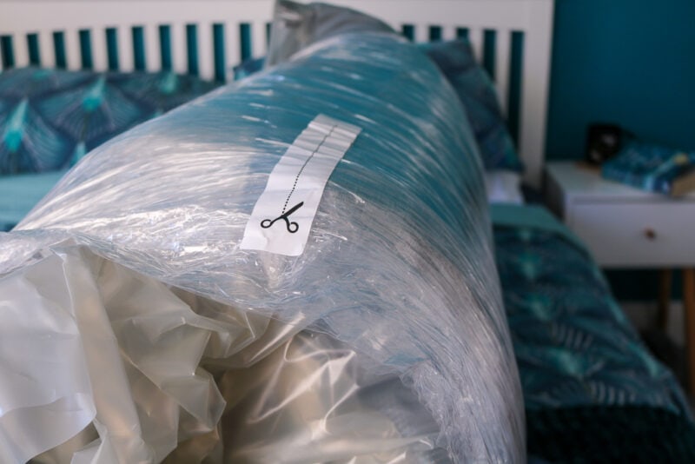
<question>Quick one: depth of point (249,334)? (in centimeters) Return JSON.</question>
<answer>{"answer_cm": 162.2}</answer>
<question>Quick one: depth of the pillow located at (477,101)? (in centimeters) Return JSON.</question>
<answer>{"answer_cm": 291.0}</answer>
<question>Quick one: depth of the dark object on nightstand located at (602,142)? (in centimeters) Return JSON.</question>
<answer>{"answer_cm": 312.1}</answer>
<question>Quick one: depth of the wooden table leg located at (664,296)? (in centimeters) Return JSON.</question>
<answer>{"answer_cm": 321.1}</answer>
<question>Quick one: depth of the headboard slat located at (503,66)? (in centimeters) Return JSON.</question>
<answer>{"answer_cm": 314.6}</answer>
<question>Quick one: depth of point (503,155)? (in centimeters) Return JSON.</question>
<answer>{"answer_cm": 293.0}</answer>
